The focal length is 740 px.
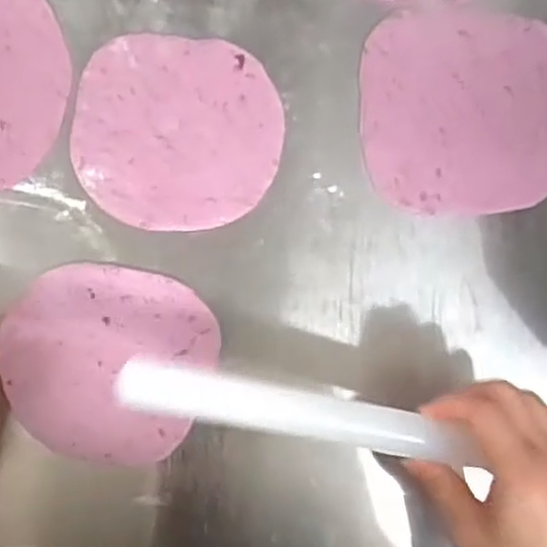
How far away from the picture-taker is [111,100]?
0.49m

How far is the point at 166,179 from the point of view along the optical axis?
49.3 centimetres

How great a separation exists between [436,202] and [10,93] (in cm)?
29.3

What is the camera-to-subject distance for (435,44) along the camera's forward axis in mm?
519

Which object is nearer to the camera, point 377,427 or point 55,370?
point 377,427

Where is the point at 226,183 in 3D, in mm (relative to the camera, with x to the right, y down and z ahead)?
(-33, -60, 499)

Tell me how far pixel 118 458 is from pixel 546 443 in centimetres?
26.0

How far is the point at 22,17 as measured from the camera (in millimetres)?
482

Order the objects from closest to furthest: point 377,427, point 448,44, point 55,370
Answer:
point 377,427, point 55,370, point 448,44

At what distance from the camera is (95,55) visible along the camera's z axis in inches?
19.27

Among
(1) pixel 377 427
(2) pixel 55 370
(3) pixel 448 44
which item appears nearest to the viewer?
(1) pixel 377 427

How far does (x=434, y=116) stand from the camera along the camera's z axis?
51.7cm

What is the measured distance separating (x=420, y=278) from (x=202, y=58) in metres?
0.21

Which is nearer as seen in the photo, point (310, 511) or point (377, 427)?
point (377, 427)

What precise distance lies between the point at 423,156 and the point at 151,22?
8.00 inches

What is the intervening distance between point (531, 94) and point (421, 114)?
0.07 m

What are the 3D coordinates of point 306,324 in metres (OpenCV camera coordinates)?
(0.021, 0.036, 0.515)

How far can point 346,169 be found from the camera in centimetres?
51.2

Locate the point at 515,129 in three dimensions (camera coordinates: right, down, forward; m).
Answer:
(0.157, -0.095, 0.522)

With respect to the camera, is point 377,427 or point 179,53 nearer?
point 377,427

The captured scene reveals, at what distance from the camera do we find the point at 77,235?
484mm

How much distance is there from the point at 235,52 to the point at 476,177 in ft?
0.59

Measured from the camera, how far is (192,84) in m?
0.50
